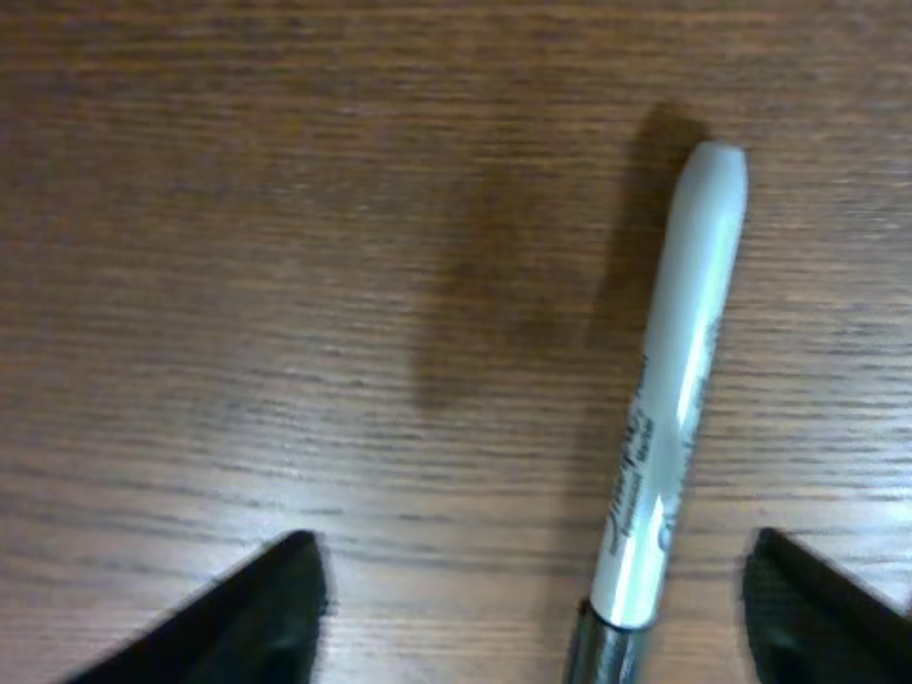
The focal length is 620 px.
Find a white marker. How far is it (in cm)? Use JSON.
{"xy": [709, 192], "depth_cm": 9.0}
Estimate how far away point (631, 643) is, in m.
0.12
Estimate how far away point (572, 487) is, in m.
0.12
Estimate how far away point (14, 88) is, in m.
0.10
